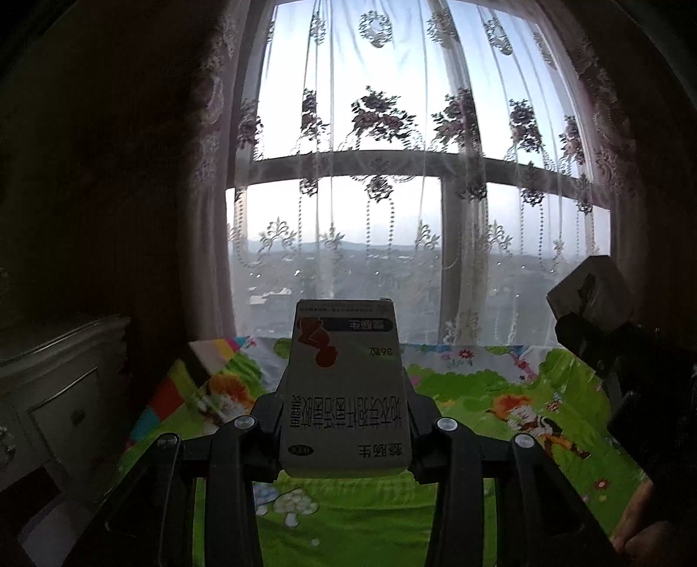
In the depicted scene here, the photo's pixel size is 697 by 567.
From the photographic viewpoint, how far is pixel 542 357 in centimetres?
54.4

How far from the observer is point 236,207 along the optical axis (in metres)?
0.695

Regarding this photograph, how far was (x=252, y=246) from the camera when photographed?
753 mm

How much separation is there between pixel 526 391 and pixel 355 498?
48.2cm

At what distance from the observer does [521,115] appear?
0.527 m

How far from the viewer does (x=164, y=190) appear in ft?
1.483

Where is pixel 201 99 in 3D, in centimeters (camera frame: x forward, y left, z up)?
(42.1, 32.8, 46.2)

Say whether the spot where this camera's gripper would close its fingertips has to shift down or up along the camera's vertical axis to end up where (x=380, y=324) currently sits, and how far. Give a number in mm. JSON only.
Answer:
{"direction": "up", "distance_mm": 26}

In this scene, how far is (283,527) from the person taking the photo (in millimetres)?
233

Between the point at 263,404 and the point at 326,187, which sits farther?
the point at 326,187

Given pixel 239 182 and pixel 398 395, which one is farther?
pixel 239 182

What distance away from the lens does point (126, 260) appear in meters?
0.463

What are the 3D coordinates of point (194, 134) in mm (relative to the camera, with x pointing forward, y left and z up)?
(440, 328, 366)

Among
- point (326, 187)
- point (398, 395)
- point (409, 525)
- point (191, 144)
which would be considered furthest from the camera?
point (326, 187)

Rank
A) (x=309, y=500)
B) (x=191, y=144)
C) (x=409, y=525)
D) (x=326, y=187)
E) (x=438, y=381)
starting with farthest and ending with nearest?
(x=326, y=187) > (x=438, y=381) > (x=191, y=144) > (x=309, y=500) > (x=409, y=525)

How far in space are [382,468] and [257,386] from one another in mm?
565

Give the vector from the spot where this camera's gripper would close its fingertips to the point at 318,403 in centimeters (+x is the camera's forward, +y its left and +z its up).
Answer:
(-4.8, 0.8, 0.1)

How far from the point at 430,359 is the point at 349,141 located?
0.625 m

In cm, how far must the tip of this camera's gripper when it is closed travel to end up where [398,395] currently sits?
4.9

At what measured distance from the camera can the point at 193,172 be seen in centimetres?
46.1

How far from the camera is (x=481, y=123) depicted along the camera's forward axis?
58.2 centimetres

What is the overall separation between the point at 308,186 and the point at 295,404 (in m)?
0.705

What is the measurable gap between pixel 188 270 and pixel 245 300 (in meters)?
0.267

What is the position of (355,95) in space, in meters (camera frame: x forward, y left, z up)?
(0.598, -0.032, 0.581)

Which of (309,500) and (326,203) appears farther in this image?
(326,203)

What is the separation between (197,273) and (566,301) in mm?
594

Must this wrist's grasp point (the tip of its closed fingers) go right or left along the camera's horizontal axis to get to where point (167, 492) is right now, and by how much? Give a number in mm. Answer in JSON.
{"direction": "left", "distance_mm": 44}
